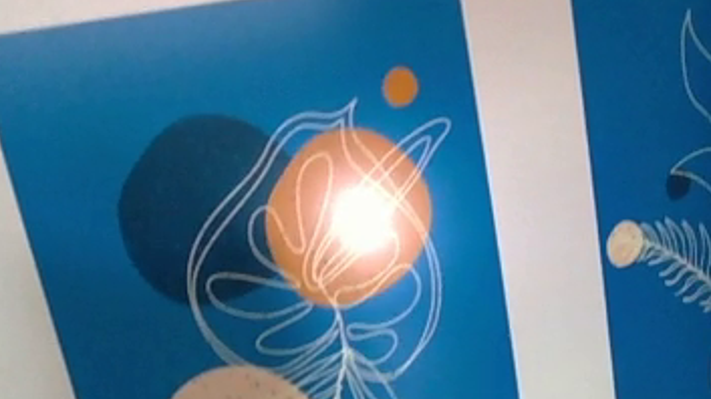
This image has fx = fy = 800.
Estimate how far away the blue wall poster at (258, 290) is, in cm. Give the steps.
Physical span: about 40.9 cm
Edge pixels: (55, 322), (495, 254)
Span in pixels = sqrt((495 - 55)^2 + (322 - 254)^2) = 445 px
Distance = focal length * physical span / span in pixels = 800 * 40.9 / 445 = 73.5 cm
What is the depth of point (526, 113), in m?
0.782
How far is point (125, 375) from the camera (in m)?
0.658
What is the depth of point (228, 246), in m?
0.678
